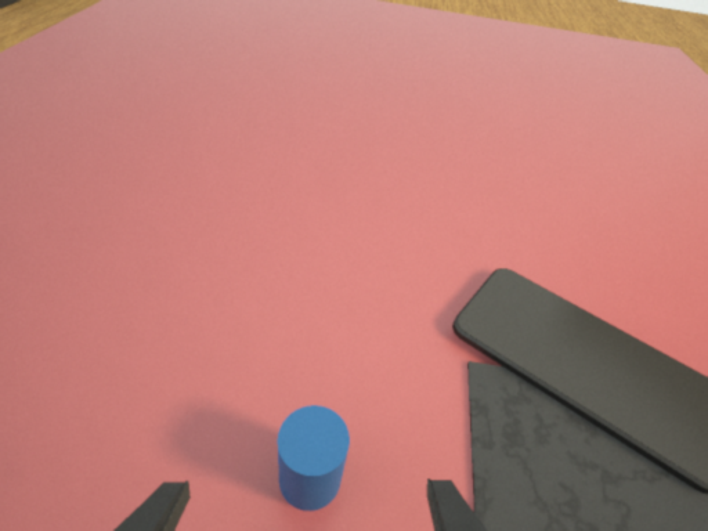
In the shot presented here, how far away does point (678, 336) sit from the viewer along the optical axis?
314 mm

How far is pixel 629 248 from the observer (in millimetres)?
379

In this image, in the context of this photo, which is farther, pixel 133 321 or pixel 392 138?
pixel 392 138

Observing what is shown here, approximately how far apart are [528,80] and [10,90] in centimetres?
61.3

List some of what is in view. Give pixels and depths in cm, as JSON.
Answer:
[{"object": "cylinder", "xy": [311, 457], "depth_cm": 18.6}, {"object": "phone", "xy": [593, 371], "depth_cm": 27.2}]

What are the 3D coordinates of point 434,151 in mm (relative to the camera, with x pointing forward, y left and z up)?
(458, -82, 116)

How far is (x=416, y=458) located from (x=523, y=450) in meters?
0.058

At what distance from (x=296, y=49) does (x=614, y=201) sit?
439 mm

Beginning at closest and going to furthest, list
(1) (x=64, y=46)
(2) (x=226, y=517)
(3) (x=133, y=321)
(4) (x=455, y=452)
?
(2) (x=226, y=517) < (4) (x=455, y=452) < (3) (x=133, y=321) < (1) (x=64, y=46)

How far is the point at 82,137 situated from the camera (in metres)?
0.410

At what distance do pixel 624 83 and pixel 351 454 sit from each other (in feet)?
2.206

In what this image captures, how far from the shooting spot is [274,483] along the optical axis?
0.719ft

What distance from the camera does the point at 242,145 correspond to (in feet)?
1.405

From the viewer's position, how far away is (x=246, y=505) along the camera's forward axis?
211 millimetres

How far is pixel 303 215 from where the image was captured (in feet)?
1.198

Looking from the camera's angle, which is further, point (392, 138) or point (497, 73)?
point (497, 73)

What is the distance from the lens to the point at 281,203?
37.2 centimetres

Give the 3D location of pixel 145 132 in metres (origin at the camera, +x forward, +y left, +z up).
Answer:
(0.428, 0.197, 0.126)
